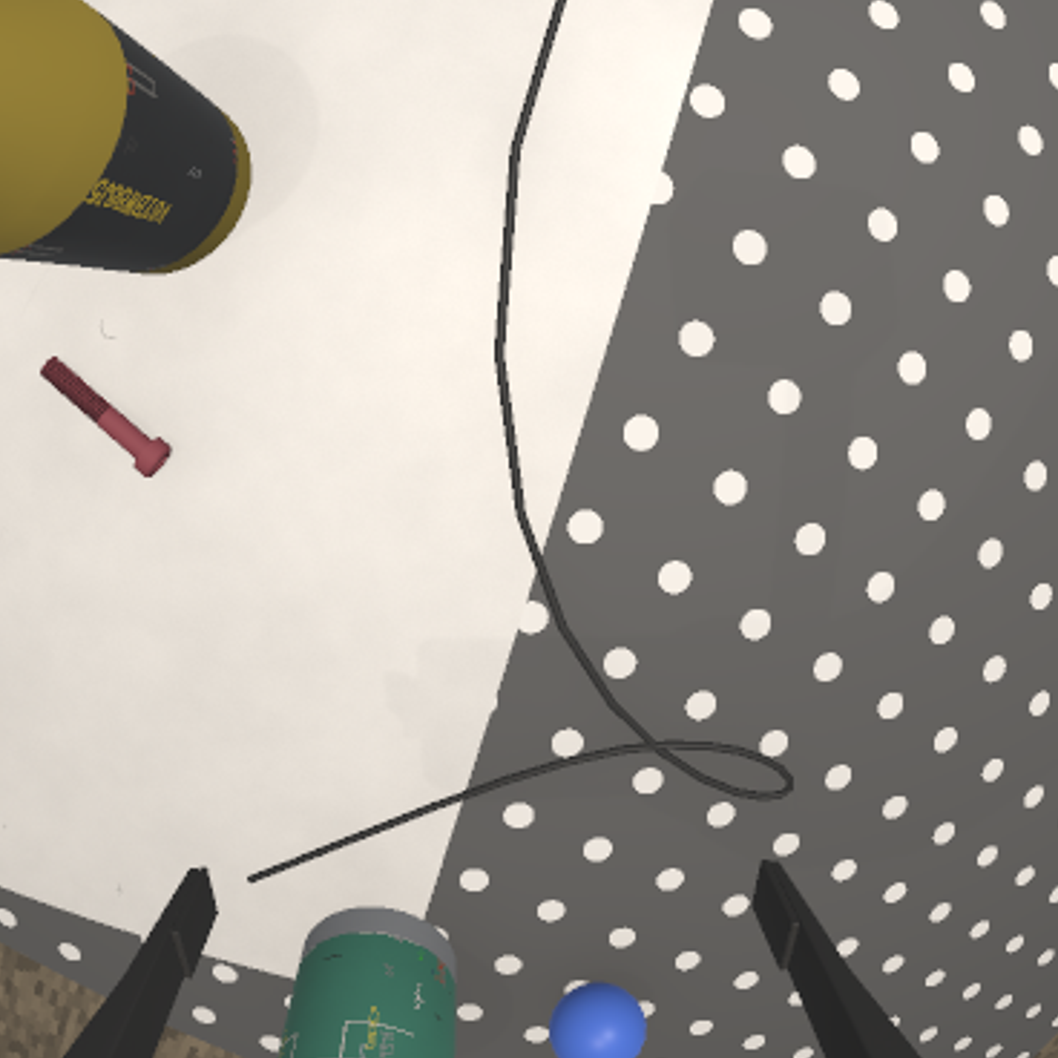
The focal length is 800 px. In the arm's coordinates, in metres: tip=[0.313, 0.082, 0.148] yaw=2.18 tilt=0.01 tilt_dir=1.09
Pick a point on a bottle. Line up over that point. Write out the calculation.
Bottle: at (369, 1039)
Where the gripper would land: (479, 652)
Error right in the picture: about -0.038 m
Error up in the picture: about -0.107 m
Picture right, in the arm's axes = (cos(yaw), sin(yaw)) = (cos(2.18), sin(2.18)) = (-0.572, 0.820)
Picture up, in the arm's axes = (-sin(yaw), cos(yaw)) = (-0.820, -0.572)
Move = error right * picture right + error up * picture up = -0.038 * (-0.572, 0.820) + (-0.107) * (-0.820, -0.572) = (0.109, 0.030) m
Goal = tip + move = (0.313, 0.082) + (0.109, 0.030) = (0.422, 0.112) m
Distance to move = sqrt(0.109^2 + 0.030^2) = 0.113 m
Already lined up (within 0.02 m)? 0.113 >= 0.02, so no
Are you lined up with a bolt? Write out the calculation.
Bolt: at (107, 418)
Where the gripper would land: (479, 652)
Error right in the picture: about -0.112 m
Error up in the picture: about 0.082 m
Picture right, in the arm's axes = (cos(yaw), sin(yaw)) = (cos(2.18), sin(2.18)) = (-0.572, 0.820)
Picture up, in the arm's axes = (-sin(yaw), cos(yaw)) = (-0.820, -0.572)
Move = error right * picture right + error up * picture up = -0.112 * (-0.572, 0.820) + 0.082 * (-0.820, -0.572) = (-0.003, -0.139) m
Goal = tip + move = (0.313, 0.082) + (-0.003, -0.139) = (0.310, -0.057) m
Distance to move = sqrt((-0.003)^2 + (-0.139)^2) = 0.139 m
Lined up (within 0.02 m)? 0.139 >= 0.02, so no
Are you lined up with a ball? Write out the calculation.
Ball: at (596, 1027)
Where the gripper would land: (479, 652)
Error right in the picture: about 0.042 m
Error up in the picture: about -0.144 m
Picture right, in the arm's axes = (cos(yaw), sin(yaw)) = (cos(2.18), sin(2.18)) = (-0.572, 0.820)
Picture up, in the arm's axes = (-sin(yaw), cos(yaw)) = (-0.820, -0.572)
Move = error right * picture right + error up * picture up = 0.042 * (-0.572, 0.820) + (-0.144) * (-0.820, -0.572) = (0.094, 0.117) m
Goal = tip + move = (0.313, 0.082) + (0.094, 0.117) = (0.407, 0.199) m
Distance to move = sqrt(0.094^2 + 0.117^2) = 0.150 m
Lined up (within 0.02 m)? 0.150 >= 0.02, so no
